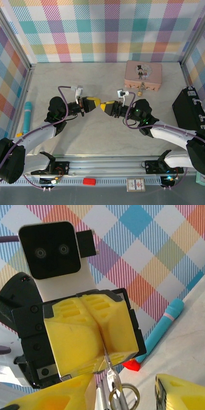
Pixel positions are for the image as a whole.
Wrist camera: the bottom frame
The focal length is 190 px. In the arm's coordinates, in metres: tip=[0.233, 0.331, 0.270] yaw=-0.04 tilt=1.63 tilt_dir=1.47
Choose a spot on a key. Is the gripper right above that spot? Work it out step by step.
Key: pixel (112, 374)
Spot straight below the gripper: (124, 383)
Error right in the picture ~ -0.004 m
Error up in the picture ~ 0.007 m
Picture right, in the arm's axes = (cos(yaw), sin(yaw)) = (cos(-0.04), sin(-0.04)) = (0.999, -0.040)
Picture up, in the arm's axes = (-sin(yaw), cos(yaw)) = (0.040, 0.999)
Move = error right * picture right + error up * picture up = -0.004 * (0.999, -0.040) + 0.007 * (0.040, 0.999) = (-0.004, 0.007) m
Goal = tip + move = (0.233, 0.331) + (-0.004, 0.007) = (0.229, 0.338) m
Distance to move = sqrt((-0.004)**2 + 0.007**2) = 0.008 m
Lined up (within 0.02 m)? 0.008 < 0.02, so yes
